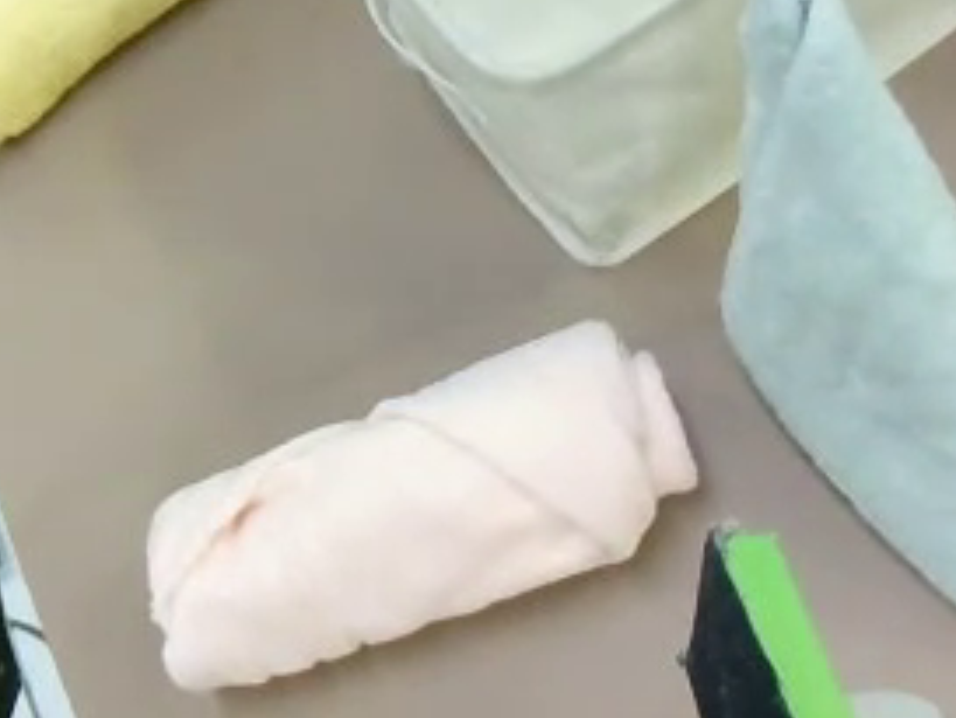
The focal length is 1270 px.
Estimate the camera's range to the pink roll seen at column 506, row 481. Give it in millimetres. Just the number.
444
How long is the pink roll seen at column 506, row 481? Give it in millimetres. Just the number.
212
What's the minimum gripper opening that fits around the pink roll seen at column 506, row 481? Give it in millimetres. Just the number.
85
